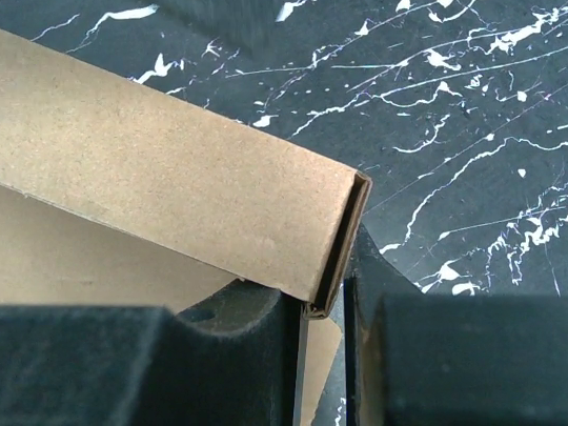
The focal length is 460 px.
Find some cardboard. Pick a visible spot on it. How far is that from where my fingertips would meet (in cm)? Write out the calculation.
Where the fingertips would meet: pixel (326, 232), depth ≈ 14.9 cm
Cardboard: pixel (66, 134), depth ≈ 9.0 cm
Ahead = object depth - fingertip depth = 9.0 - 14.9 = -5.9 cm
Right of the fingertips ≈ -4.9 cm
Down from the fingertips ≈ -2.6 cm
Total distance = √(ahead² + right² + down²) = √((-5.9)² + (-4.9)² + (-2.6)²) = 8.1 cm
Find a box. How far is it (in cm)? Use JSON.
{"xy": [98, 197], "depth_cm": 8.8}
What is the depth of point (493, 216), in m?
0.25
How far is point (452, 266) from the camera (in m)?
0.23
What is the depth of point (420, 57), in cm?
27.0
